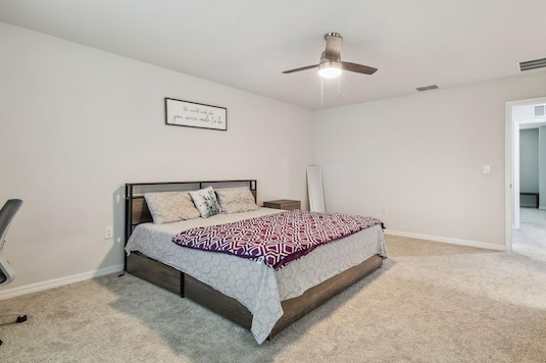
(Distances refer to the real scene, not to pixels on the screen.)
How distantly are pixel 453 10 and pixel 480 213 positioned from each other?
3294 millimetres

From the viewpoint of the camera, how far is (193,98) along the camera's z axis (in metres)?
4.17

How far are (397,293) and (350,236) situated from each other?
2.25ft

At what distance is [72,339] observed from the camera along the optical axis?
2161 millimetres

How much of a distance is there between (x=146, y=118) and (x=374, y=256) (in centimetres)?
319

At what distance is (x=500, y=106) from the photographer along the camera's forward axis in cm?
423

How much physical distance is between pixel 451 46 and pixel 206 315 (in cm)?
354

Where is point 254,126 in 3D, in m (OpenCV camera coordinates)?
(-0.32, -0.95, 5.09)

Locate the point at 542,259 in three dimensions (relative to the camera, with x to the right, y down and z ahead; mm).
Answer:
(3473, 999, 3833)

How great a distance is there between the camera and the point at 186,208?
3625 millimetres

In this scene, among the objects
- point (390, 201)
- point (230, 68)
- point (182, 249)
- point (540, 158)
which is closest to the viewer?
point (182, 249)

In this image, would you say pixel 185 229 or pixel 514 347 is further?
pixel 185 229

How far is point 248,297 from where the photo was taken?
7.06 feet

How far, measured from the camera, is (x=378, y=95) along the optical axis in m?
5.09

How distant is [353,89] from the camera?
4748mm

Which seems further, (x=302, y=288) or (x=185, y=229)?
(x=185, y=229)

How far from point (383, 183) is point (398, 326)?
3.55 m

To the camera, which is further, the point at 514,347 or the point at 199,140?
the point at 199,140

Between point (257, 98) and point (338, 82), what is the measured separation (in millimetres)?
1434

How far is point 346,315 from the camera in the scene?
2.48 metres

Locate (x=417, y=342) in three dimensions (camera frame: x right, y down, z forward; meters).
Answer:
(1.00, 1.11, 2.10)

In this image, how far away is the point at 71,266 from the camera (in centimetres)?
320

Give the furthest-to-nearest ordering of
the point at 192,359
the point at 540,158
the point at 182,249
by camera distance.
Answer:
the point at 540,158, the point at 182,249, the point at 192,359
